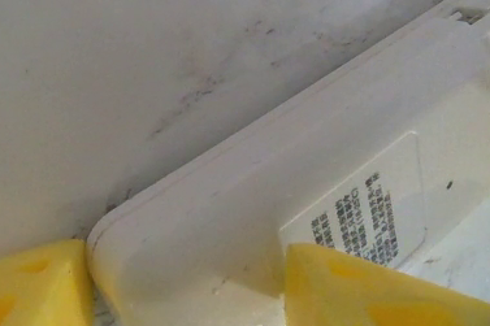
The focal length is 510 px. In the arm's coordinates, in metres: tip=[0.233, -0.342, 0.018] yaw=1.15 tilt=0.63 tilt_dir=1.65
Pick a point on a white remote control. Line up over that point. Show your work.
White remote control: pixel (290, 175)
Going straight down, the gripper lands at: (189, 268)
Gap right in the image ≈ 0.014 m
Gap up in the image ≈ 0.020 m
Image right, in the arm's axes = (cos(yaw), sin(yaw)) = (cos(1.15), sin(1.15)) = (0.408, 0.913)
Image up, in the arm's axes = (-sin(yaw), cos(yaw)) = (-0.913, 0.408)
Move = gap right × image right + gap up × image up = 0.014 × (0.408, 0.913) + 0.020 × (-0.913, 0.408) = (-0.013, 0.021) m
Goal = tip + move = (0.233, -0.342) + (-0.013, 0.021) = (0.220, -0.321) m
Length of the move = √((-0.013)² + 0.021²) = 0.025 m
Lined up before moving (within 0.02 m)? 0.025 ≥ 0.02, so no
